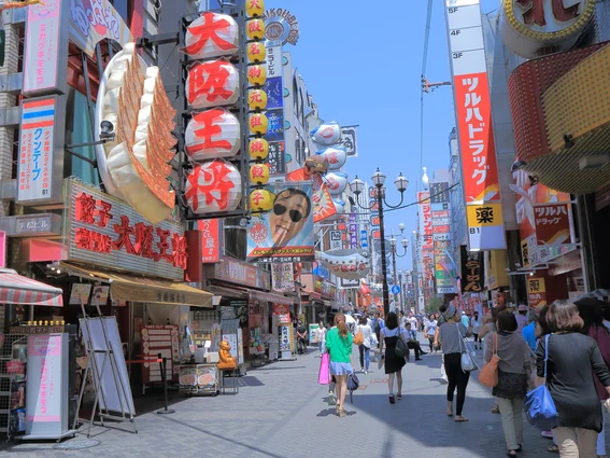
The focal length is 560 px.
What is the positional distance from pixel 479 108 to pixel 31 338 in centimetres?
1565

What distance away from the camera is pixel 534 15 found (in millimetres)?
12242

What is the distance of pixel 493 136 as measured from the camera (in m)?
19.1

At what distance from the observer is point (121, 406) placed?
968 cm

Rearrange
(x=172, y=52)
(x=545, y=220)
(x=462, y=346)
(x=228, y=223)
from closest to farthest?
(x=462, y=346) < (x=545, y=220) < (x=172, y=52) < (x=228, y=223)

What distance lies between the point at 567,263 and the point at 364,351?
22.7ft

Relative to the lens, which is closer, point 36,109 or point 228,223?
point 36,109

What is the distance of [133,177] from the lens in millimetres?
11183

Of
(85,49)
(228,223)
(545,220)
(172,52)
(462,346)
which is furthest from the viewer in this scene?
(228,223)

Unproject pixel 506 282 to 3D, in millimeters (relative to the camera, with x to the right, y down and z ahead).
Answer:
(8903, 2382, 24800)

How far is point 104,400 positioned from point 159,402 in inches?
146

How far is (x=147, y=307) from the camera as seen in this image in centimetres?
1681

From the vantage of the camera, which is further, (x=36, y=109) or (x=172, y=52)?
(x=172, y=52)

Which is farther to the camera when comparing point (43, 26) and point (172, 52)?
point (172, 52)

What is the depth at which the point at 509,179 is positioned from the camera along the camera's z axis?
63.5 ft

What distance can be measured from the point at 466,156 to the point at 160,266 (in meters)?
11.2

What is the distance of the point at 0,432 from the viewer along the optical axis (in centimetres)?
917

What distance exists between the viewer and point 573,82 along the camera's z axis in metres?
8.61

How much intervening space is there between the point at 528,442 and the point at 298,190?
1418 cm

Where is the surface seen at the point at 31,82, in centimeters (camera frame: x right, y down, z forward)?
(-504, -270, 1023)

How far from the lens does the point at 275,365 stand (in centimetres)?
2308

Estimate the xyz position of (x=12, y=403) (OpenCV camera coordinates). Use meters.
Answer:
(-4.61, 2.75, 8.75)

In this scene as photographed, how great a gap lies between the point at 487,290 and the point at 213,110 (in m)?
20.1
